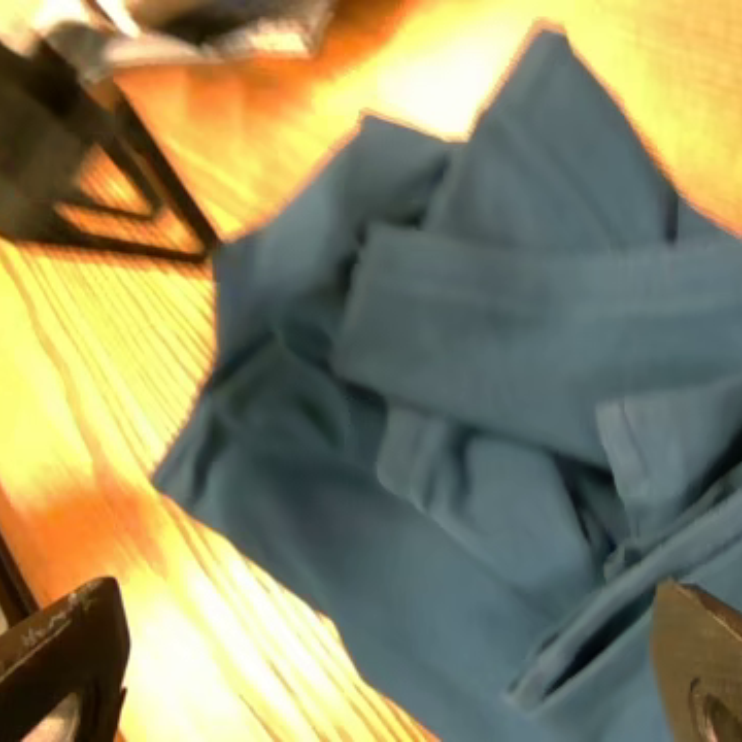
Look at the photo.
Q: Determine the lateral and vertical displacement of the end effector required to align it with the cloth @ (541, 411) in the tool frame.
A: right: 5.3 cm / down: 5.3 cm
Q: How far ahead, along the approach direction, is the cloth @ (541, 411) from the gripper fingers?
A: 16.1 cm
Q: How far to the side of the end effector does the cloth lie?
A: right: 5.3 cm
